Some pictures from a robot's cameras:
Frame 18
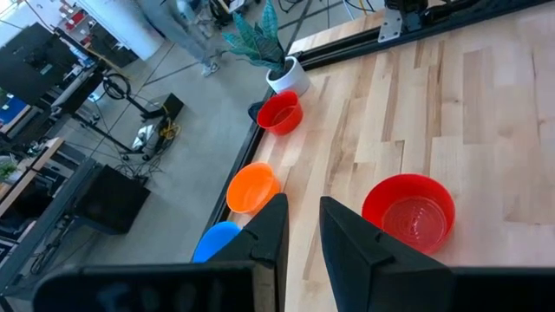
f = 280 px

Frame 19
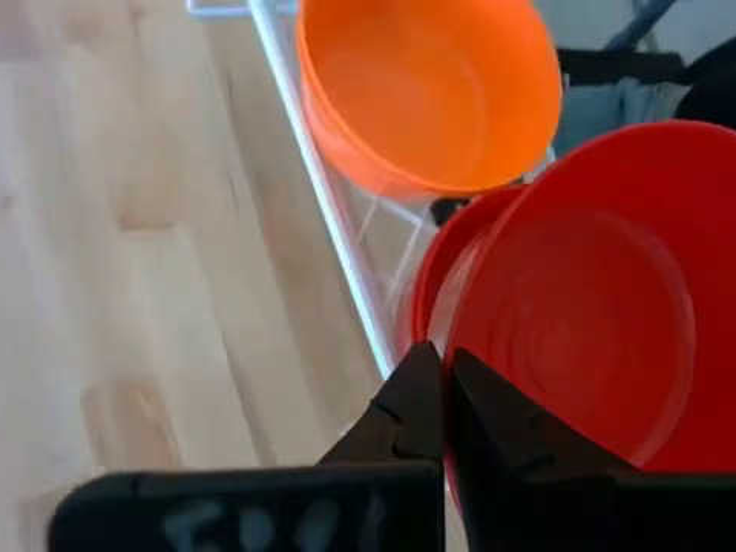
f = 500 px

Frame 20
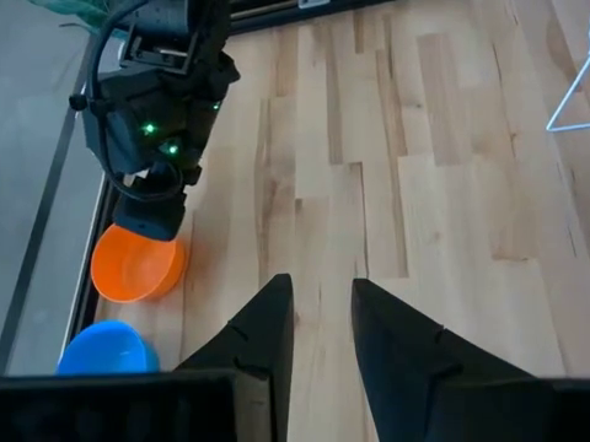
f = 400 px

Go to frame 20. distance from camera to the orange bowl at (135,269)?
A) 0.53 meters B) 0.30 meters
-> A
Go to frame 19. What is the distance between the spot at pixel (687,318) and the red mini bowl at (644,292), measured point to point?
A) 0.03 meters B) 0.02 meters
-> B
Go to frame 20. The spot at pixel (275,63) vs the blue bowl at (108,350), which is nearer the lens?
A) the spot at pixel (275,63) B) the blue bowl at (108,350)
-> B
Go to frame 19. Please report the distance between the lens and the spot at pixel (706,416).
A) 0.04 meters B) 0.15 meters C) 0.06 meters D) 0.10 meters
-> B
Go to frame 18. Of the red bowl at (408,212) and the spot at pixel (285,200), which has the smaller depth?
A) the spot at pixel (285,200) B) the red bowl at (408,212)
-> A
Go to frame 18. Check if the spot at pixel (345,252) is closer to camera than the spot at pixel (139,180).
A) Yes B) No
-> A
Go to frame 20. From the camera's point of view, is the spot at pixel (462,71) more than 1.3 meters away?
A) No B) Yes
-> A
